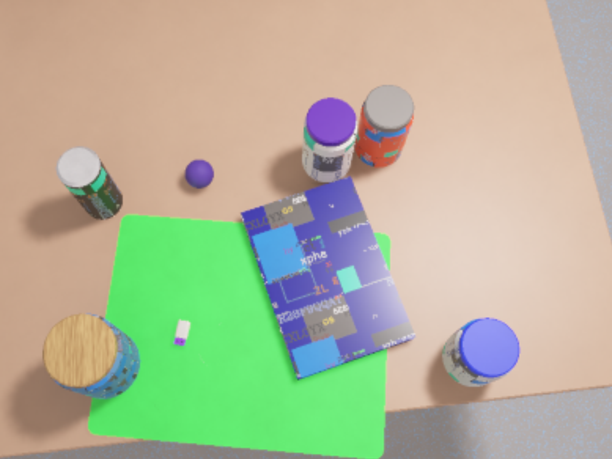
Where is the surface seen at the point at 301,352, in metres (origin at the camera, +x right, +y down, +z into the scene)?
(-0.007, 0.154, 0.908)

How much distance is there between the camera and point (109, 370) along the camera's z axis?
0.792 m

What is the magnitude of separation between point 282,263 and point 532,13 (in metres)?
0.539

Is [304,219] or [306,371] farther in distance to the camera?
[304,219]

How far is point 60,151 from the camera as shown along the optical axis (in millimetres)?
1003

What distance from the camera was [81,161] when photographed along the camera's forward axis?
856mm

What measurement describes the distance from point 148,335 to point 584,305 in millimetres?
564

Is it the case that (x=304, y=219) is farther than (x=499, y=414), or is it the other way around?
(x=499, y=414)

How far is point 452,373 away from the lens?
0.900 m

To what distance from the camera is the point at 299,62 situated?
3.454 feet

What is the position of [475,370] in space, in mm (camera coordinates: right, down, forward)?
(191, 158, 828)

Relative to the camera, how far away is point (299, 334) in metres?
0.915

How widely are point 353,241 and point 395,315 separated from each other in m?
0.110

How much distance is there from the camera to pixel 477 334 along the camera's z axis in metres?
0.840

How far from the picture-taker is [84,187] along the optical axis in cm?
85.6

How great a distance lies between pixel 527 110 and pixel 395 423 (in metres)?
0.795
